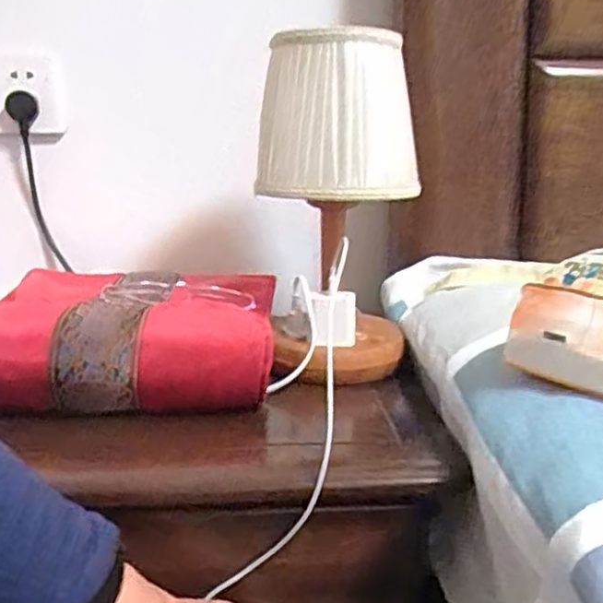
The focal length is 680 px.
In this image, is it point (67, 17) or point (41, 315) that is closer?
point (41, 315)

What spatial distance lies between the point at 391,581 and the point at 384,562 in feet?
0.055

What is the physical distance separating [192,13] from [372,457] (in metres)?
0.405

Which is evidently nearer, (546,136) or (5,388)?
(5,388)

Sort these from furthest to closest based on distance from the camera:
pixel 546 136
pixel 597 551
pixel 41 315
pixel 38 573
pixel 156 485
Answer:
pixel 546 136, pixel 41 315, pixel 156 485, pixel 38 573, pixel 597 551

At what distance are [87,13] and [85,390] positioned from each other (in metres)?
0.386

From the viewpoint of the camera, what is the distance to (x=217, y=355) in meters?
0.510

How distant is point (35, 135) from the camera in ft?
2.499

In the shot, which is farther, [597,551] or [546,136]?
[546,136]

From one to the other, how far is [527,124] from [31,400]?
1.677ft

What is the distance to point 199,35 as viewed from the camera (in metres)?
0.604

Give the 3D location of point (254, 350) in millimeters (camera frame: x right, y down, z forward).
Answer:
(-35, 37, 515)

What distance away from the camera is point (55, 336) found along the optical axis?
499 millimetres

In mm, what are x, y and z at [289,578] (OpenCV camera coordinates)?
(-8, 198, 487)

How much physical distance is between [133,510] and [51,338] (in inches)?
5.45

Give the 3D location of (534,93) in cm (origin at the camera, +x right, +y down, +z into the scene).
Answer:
(22.9, -20.4, 67.3)

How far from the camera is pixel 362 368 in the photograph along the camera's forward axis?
0.591m

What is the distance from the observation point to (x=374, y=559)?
497 mm

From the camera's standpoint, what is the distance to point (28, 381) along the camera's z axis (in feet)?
1.633

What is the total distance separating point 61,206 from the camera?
80.2cm

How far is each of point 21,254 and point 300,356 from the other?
15.69 inches

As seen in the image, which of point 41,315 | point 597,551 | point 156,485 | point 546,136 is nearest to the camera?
point 597,551

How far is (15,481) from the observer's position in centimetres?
34.8
